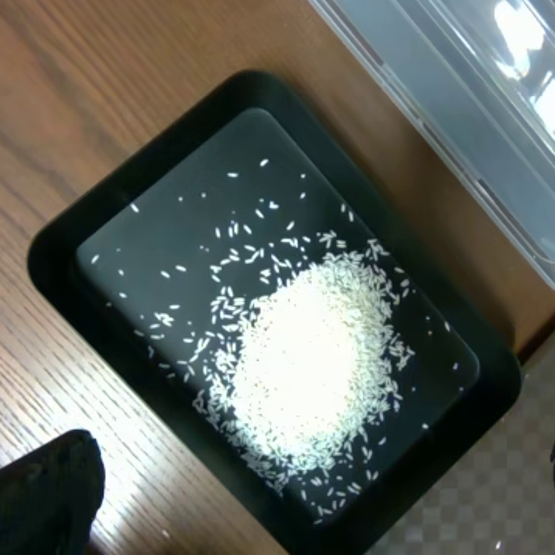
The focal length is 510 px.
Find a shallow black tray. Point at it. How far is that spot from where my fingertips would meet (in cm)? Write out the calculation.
Where the fingertips would meet: pixel (318, 455), depth ≈ 9.5 cm
Shallow black tray: pixel (137, 231), depth ≈ 32.5 cm
Ahead = object depth - fingertip depth = 32.5 - 9.5 = 23.0 cm
Right of the fingertips ≈ -12.0 cm
Down from the fingertips ≈ -6.3 cm
Straight-line distance = √(ahead² + right² + down²) = √(23.0² + (-12.0)² + (-6.3)²) = 26.7 cm
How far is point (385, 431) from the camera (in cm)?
34.8
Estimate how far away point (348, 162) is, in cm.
33.2
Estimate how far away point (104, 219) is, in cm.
32.2
